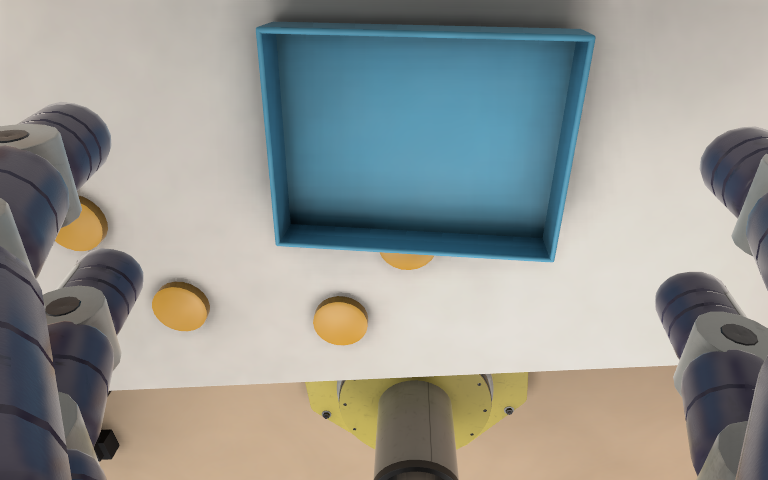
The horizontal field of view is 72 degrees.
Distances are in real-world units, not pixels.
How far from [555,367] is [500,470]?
4.348ft

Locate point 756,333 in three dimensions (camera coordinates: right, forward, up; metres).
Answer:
(0.122, 0.175, -0.031)

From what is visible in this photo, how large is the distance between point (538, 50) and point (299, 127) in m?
0.134

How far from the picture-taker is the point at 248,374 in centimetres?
40.5

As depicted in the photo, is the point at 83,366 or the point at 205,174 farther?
the point at 205,174

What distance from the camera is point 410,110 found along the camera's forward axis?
11.46 inches

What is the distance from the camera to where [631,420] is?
1439 millimetres

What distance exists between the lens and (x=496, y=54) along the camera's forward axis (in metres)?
0.273

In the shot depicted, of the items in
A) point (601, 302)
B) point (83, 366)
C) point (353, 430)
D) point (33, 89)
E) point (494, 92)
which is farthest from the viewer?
point (353, 430)

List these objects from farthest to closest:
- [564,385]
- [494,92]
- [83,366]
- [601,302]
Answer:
[564,385]
[601,302]
[494,92]
[83,366]

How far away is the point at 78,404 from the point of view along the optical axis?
0.147 meters

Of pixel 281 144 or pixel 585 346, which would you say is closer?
pixel 281 144

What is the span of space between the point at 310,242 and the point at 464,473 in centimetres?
146.6

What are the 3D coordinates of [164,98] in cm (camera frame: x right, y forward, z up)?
(-12.5, 30.2, 8.1)

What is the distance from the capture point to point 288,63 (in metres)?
0.286

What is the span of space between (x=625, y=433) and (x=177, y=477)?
132.6cm

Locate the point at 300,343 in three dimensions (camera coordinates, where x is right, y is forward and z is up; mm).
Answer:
(-61, 388, -76)

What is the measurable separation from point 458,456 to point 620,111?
142.6cm

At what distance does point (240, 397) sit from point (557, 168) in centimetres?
134.6

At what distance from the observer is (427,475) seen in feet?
3.239

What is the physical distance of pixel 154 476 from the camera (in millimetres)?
1635

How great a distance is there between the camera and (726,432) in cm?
13.7

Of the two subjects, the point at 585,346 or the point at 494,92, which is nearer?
the point at 494,92
